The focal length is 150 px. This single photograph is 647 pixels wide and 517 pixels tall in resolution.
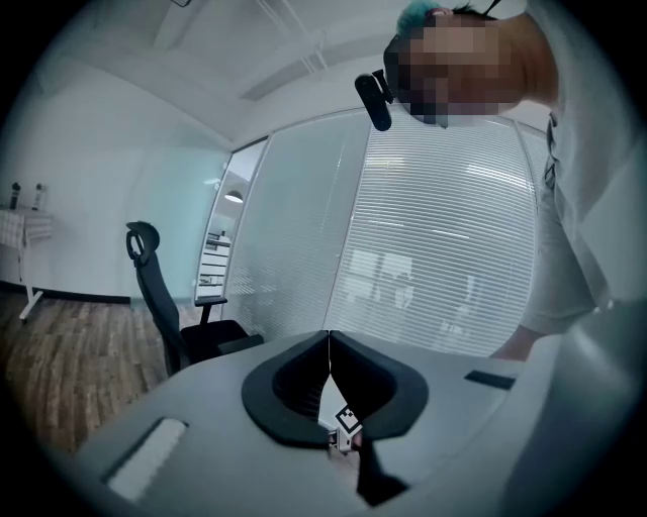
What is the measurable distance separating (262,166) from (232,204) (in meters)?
1.224

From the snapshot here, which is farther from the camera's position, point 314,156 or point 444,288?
point 314,156

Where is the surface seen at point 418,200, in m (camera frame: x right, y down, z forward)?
(0.504, -0.311, 0.722)

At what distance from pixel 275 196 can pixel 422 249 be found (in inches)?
45.50

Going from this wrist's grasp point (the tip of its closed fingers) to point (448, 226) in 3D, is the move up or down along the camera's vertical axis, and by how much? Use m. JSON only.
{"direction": "up", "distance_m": 0.211}

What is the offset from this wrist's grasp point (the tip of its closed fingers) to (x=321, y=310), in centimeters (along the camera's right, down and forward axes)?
(-2.4, 26.8, 78.4)

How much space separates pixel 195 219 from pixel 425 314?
270.8cm

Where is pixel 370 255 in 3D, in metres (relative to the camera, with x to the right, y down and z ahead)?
(0.249, -0.009, 0.808)

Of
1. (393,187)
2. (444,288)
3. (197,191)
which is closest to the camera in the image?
(444,288)

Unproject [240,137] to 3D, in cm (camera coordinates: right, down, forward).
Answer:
(-130.3, -185.4, 181.2)

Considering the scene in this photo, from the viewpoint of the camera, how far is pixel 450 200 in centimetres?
64.1

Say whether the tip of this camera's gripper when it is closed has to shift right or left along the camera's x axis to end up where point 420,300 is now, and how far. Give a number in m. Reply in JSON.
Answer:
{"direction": "right", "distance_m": 0.461}

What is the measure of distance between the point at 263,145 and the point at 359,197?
1428 millimetres

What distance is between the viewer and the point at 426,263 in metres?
0.676

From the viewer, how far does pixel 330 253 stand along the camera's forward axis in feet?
3.009

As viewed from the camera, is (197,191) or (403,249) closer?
(403,249)

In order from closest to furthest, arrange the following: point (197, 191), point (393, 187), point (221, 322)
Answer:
point (393, 187)
point (221, 322)
point (197, 191)

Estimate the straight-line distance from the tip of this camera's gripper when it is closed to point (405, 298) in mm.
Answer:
727

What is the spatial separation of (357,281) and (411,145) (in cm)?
91.4

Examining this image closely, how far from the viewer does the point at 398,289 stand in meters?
0.720

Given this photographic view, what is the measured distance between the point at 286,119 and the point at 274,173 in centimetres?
75.0

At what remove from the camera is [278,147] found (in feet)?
4.328

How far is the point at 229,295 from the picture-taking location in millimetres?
1354

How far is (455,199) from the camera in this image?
630mm

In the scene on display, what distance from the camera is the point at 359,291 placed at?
2.661ft

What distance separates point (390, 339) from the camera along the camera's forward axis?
698 mm

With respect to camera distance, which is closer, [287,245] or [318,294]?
[318,294]
